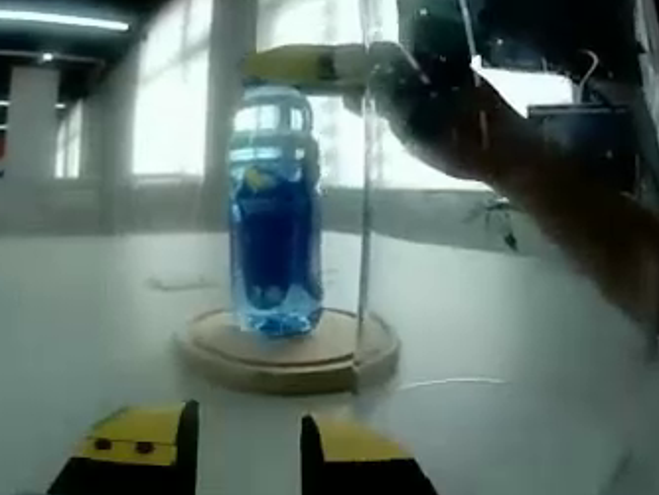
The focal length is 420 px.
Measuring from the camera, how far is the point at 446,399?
0.248 m

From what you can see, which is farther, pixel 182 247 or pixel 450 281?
pixel 182 247

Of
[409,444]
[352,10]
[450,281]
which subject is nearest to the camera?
[409,444]

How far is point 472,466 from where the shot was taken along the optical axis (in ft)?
0.569

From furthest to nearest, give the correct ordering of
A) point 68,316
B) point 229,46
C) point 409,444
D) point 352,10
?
point 229,46
point 352,10
point 68,316
point 409,444

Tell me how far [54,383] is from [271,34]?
2.603 m

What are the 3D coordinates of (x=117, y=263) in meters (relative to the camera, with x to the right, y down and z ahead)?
(-0.365, 0.030, 0.657)

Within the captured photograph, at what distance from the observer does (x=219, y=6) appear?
287.5cm

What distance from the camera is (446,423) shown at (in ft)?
0.716

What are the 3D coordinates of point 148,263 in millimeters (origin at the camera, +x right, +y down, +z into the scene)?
(-315, 30, 686)

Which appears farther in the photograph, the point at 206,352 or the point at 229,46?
the point at 229,46

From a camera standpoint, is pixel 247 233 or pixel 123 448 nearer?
pixel 123 448

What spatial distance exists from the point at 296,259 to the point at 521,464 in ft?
0.660

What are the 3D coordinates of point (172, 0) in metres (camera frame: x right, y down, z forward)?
(-1.556, -2.580, 3.579)

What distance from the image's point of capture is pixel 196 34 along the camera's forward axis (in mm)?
3184

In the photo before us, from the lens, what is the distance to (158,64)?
387.6 cm

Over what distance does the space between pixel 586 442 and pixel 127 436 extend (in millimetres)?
222

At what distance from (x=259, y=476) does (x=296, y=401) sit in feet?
0.257

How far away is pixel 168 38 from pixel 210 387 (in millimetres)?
4389

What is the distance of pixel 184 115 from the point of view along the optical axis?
332.7 centimetres

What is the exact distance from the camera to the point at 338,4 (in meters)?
1.944

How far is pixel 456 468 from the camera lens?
173 millimetres

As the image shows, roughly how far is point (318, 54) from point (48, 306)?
37.0 centimetres
